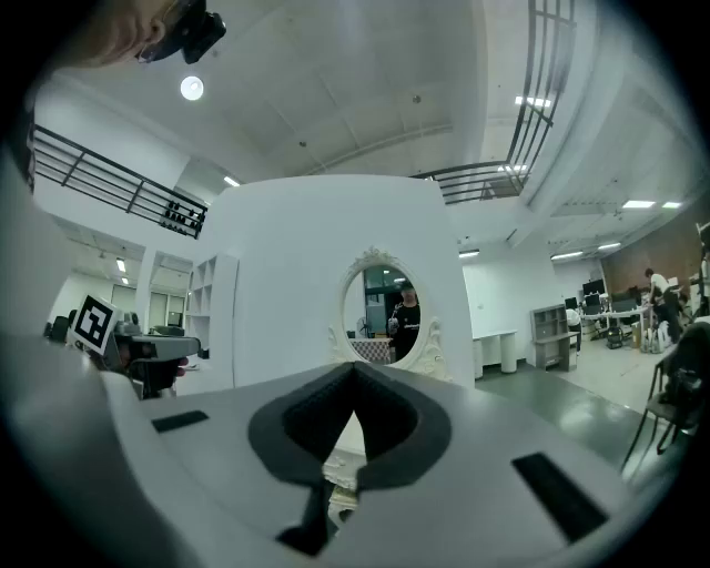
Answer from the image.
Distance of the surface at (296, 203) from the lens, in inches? 55.0 in.
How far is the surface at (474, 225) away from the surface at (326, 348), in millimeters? 3118 mm.
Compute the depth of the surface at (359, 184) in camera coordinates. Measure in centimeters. 114.9 cm.
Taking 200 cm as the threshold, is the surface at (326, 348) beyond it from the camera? No.
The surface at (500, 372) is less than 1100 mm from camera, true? No.
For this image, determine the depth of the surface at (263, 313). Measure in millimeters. 1289 mm.
